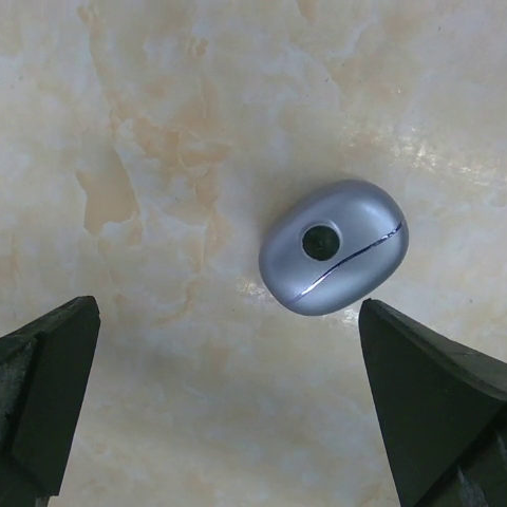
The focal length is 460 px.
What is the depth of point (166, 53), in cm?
19.6
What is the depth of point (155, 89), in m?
0.20
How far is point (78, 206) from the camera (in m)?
0.22
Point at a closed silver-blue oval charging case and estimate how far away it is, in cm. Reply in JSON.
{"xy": [333, 261], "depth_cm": 18.2}
